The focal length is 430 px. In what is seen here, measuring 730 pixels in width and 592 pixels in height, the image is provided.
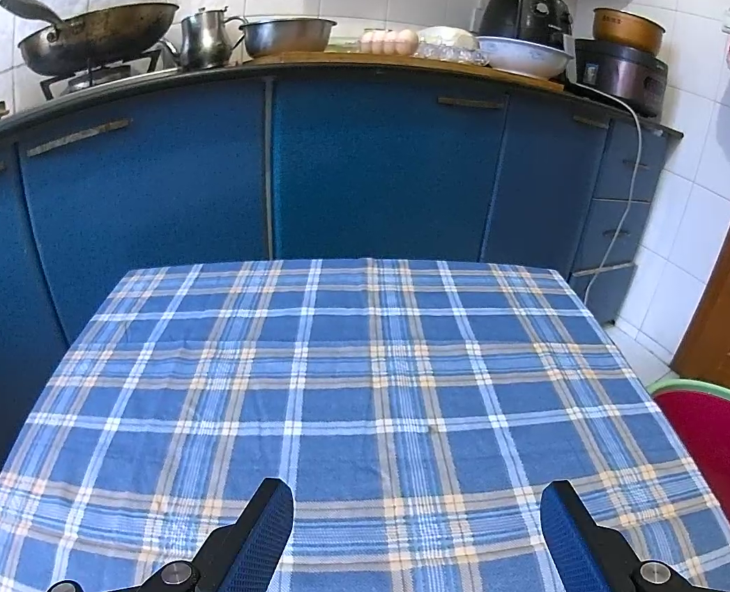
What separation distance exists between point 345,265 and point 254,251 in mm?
243

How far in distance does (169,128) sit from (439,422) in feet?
1.753

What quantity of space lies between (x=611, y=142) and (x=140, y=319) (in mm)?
1128

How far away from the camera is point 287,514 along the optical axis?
0.103m

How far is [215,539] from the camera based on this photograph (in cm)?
7.9

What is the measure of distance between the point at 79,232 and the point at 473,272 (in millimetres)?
560

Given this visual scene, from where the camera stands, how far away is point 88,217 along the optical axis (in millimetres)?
533

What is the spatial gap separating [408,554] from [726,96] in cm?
148.5

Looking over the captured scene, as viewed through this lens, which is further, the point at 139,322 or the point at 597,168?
the point at 597,168

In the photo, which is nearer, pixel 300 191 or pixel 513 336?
pixel 513 336

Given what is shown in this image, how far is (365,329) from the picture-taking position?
404 millimetres

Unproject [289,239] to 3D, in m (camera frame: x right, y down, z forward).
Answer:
(-0.129, -0.098, 0.719)

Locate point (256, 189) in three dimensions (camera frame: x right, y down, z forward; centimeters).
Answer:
(-17.2, -17.1, 65.1)

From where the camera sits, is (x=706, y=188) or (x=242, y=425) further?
(x=706, y=188)

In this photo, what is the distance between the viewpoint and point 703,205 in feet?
3.446

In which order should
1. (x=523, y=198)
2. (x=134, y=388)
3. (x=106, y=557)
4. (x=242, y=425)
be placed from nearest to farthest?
1. (x=106, y=557)
2. (x=242, y=425)
3. (x=134, y=388)
4. (x=523, y=198)

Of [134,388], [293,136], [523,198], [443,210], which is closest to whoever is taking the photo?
[134,388]

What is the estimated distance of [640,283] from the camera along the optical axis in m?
1.329

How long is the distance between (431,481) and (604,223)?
1.143m

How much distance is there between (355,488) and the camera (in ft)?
0.824

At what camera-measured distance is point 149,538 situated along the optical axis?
0.689 ft

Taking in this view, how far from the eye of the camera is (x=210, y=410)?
1.015 ft

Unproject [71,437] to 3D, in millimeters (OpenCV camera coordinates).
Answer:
(-243, 99, 277)
